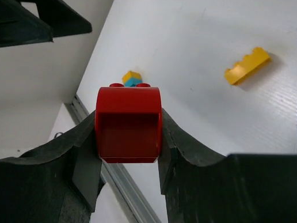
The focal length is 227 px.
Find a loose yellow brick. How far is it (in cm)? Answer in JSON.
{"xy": [247, 66], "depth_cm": 32.7}
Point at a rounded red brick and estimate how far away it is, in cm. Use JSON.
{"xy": [127, 124], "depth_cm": 10.6}
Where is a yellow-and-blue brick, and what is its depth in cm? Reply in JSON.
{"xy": [132, 78], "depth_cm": 52.0}
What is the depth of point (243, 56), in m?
0.357
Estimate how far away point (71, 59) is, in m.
0.787
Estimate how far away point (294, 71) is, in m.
0.299
